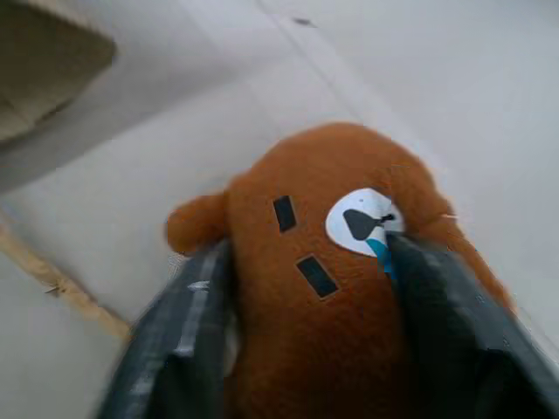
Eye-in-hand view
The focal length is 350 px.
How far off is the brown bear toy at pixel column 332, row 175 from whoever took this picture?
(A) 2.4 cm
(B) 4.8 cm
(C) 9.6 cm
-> C
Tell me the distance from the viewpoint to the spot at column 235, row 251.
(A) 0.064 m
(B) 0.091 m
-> B
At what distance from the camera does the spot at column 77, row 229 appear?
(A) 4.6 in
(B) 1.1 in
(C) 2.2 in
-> A
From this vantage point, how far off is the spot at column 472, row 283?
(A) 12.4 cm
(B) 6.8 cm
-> B
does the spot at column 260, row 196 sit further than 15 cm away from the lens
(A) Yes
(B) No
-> B
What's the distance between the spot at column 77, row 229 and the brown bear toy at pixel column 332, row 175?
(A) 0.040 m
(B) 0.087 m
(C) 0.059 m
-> B
